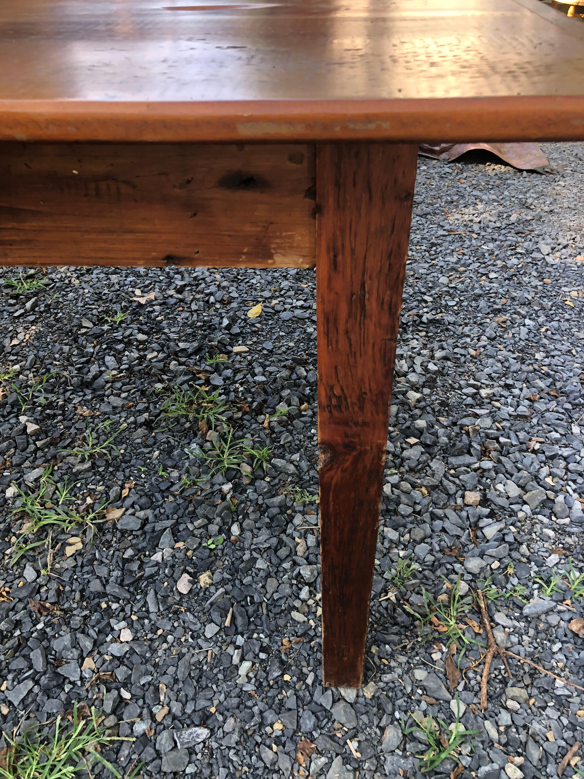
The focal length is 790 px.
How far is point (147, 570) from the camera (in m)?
1.382
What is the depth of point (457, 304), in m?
2.051
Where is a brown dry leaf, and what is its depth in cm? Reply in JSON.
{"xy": [452, 668], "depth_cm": 125.5}
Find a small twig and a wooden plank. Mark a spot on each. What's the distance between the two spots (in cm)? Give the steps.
Small twig: pixel (489, 652), depth ≈ 127.3 cm
Wooden plank: pixel (355, 373), depth ≈ 89.5 cm
Gap across the image ≈ 50.4 cm
Depth gap = 127.3 − 89.5 = 37.8 cm
Straight-line distance = √(gap across the image² + depth gap²) = √(50.4² + 37.8²) = 63.0 cm
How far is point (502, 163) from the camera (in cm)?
281.9
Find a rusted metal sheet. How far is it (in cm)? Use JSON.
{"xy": [501, 150], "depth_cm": 281.6}
